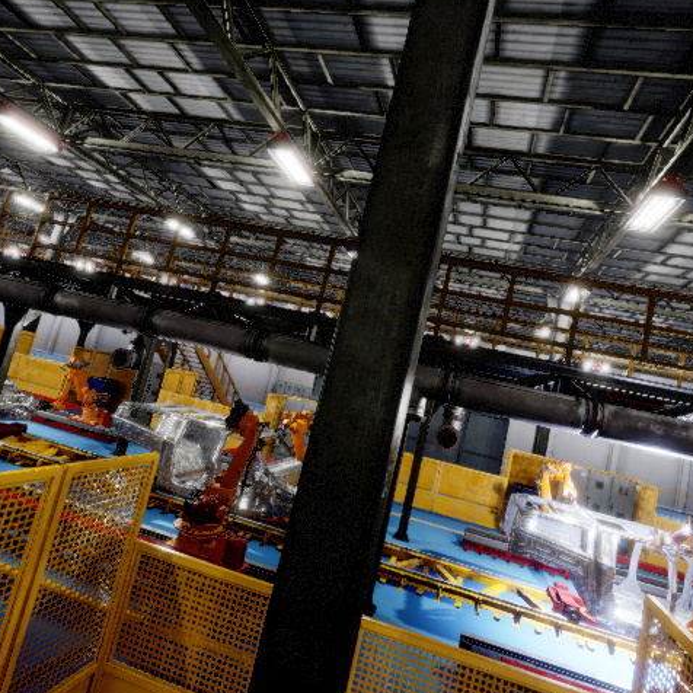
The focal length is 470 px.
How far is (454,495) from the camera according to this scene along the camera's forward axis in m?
14.0

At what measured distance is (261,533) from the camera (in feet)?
29.7

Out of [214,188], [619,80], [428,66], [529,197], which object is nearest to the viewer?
[428,66]

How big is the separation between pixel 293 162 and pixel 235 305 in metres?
4.04

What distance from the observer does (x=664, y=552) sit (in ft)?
23.4

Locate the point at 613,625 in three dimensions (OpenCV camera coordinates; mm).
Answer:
(4214, 4369, 7153)

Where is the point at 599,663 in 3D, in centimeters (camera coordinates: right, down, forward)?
(378, 471, 682)

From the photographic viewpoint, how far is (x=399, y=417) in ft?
8.35

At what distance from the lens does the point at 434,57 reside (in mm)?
2628

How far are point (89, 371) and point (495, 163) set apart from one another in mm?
16843

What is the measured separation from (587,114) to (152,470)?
30.7 ft

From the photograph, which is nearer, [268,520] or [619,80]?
[619,80]

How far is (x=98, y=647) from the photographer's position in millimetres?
4099

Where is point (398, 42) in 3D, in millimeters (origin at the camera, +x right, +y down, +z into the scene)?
(930, -5346, 7961)

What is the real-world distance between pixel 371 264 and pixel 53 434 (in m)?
14.1

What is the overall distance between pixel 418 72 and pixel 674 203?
7.71 metres

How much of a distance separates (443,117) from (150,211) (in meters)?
7.69

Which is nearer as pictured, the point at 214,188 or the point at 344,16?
the point at 344,16

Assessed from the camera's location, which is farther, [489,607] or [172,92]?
[172,92]

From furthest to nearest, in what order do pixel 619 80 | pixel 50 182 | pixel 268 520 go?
pixel 50 182 > pixel 268 520 > pixel 619 80

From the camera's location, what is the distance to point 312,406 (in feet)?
55.1

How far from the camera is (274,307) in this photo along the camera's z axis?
26.3ft

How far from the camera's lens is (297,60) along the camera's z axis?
9.18m
